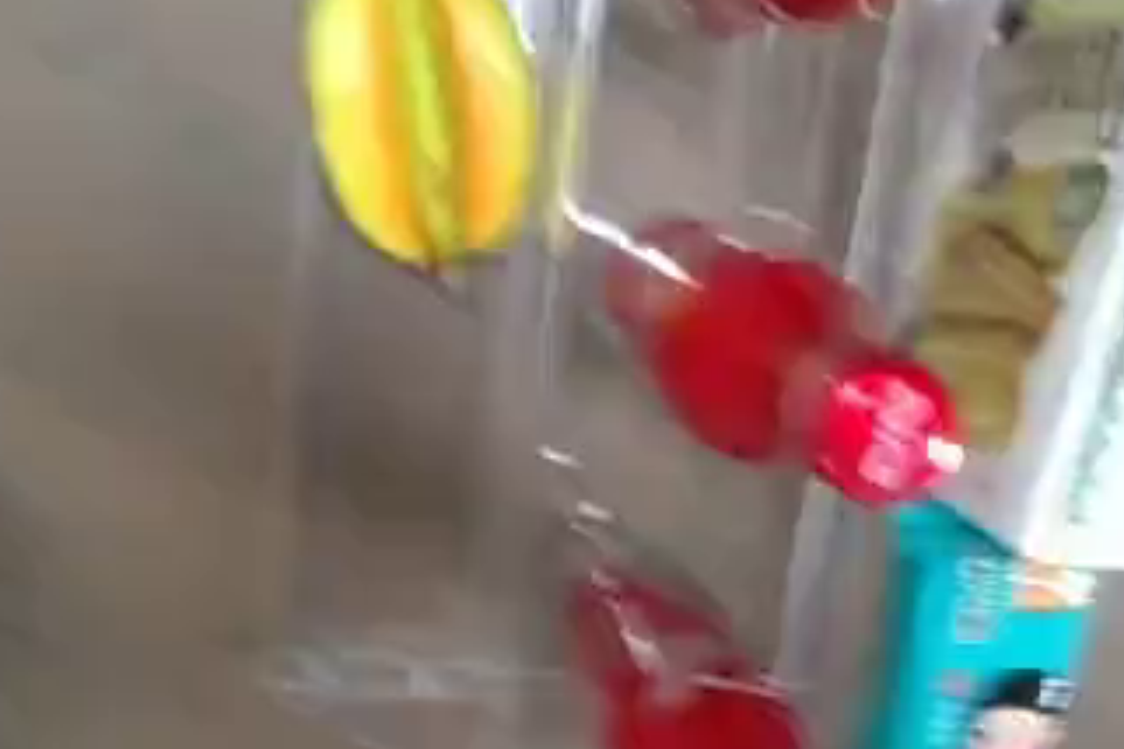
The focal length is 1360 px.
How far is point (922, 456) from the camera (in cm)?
24.7
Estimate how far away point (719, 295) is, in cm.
30.7
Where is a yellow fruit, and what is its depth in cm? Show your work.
Pixel: (418, 68)
Edges: (320, 139), (530, 61)
Size in the image = √((530 - 320)² + (139 - 61)²) = 224 px
True size ≈ 7.0 cm
Depth = focal length · true size / size in the image = 1360 · 7.0 / 224 = 42.5 cm
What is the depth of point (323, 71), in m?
0.418
